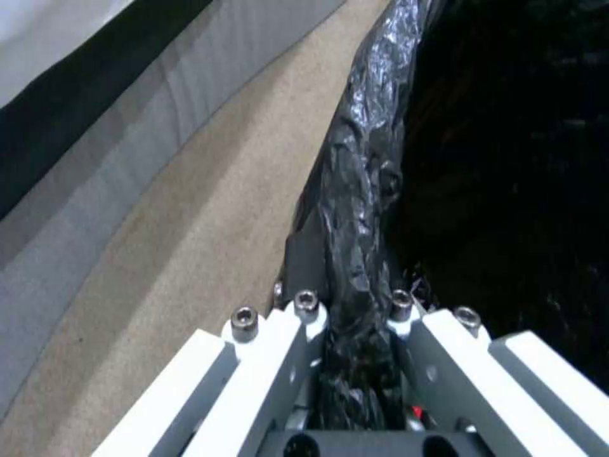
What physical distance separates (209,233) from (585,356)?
47.9 centimetres

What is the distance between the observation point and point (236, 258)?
50.9 centimetres

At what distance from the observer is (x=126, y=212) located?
524 millimetres

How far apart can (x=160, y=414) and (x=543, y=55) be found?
0.750 feet

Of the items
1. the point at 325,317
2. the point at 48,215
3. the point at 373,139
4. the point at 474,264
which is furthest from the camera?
the point at 48,215

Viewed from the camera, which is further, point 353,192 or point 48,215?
point 48,215

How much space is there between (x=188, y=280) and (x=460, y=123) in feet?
1.376

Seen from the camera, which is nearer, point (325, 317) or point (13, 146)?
point (325, 317)

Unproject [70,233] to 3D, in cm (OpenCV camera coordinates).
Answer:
(-33.1, 0.6, 43.0)

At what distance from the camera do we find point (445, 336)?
8.1 centimetres

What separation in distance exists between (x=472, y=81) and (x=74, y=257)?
1.708ft

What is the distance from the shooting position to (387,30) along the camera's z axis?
136 mm

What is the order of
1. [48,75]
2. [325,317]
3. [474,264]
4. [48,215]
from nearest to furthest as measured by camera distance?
1. [325,317]
2. [474,264]
3. [48,75]
4. [48,215]

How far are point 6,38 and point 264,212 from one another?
37.1 cm

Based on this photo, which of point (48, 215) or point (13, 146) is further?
point (48, 215)

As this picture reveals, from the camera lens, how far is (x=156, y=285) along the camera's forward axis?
1.583 feet

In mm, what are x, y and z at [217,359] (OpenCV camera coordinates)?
(-23, 26, 80)

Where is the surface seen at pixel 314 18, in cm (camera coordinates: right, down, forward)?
(2.2, -39.5, 77.9)

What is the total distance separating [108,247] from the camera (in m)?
0.502

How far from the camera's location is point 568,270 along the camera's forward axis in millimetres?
201

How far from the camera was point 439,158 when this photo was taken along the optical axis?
0.723ft

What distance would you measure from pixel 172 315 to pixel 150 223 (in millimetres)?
140

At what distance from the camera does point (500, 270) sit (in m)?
0.232
